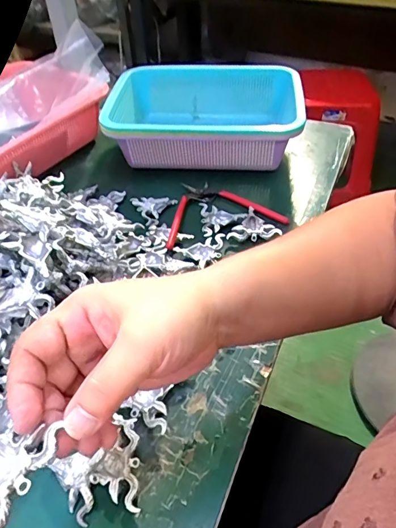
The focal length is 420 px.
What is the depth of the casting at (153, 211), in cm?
52.4
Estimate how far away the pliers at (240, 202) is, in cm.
52.6
